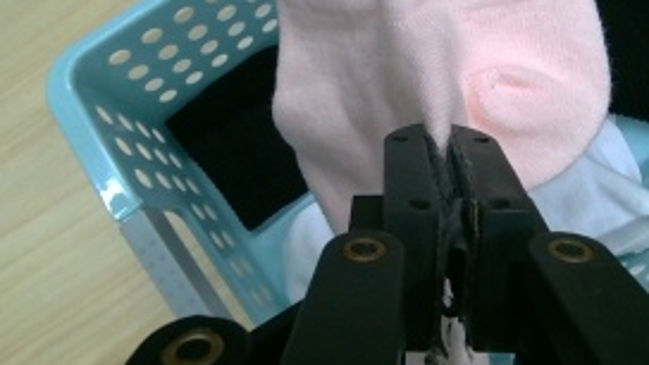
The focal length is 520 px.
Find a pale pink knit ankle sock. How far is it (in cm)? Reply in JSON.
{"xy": [435, 25], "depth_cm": 12.0}
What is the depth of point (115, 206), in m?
0.179
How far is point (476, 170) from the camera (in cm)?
9.3
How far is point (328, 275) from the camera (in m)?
0.067
